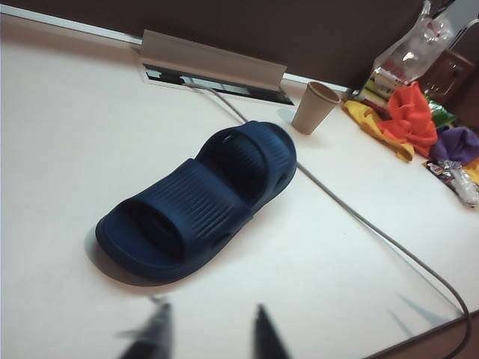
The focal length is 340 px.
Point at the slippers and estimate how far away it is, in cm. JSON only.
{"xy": [198, 198], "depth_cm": 38.8}
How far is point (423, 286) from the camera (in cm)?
54.5
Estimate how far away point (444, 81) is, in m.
1.03
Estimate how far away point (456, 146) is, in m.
0.95
